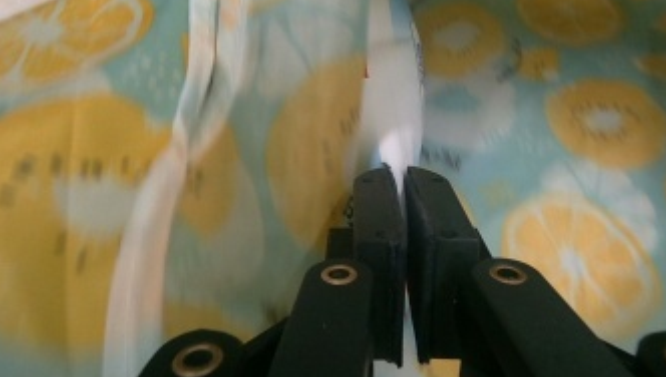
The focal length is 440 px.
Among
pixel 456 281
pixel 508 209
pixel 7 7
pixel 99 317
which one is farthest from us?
pixel 7 7

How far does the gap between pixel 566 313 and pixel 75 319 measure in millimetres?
131

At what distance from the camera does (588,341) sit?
0.054 m

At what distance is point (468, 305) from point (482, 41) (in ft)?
0.508

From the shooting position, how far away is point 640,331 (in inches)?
5.09

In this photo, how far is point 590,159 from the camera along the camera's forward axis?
0.520 ft

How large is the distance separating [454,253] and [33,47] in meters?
0.221

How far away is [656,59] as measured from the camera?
176 millimetres

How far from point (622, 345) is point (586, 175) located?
60mm

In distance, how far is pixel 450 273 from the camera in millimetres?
77

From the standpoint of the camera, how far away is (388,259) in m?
0.080

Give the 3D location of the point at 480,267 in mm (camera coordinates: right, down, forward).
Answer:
(25, 13, 72)

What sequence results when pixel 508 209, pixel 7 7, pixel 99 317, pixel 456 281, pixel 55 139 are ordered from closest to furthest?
pixel 456 281 < pixel 99 317 < pixel 508 209 < pixel 55 139 < pixel 7 7

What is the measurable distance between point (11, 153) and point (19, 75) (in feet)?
0.150

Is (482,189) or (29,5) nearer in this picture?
(482,189)

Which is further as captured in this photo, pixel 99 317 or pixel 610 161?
pixel 610 161

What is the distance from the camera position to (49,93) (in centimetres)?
19.0

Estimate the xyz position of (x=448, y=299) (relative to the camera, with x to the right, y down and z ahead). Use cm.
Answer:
(2.1, 2.0, 7.8)

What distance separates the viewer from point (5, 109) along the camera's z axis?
0.618 feet

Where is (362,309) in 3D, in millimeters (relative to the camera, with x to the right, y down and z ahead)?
(4, 17, 63)

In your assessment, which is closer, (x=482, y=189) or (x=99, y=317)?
(x=99, y=317)

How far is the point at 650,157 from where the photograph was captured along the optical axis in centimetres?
15.7

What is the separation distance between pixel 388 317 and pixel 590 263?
9.7 cm
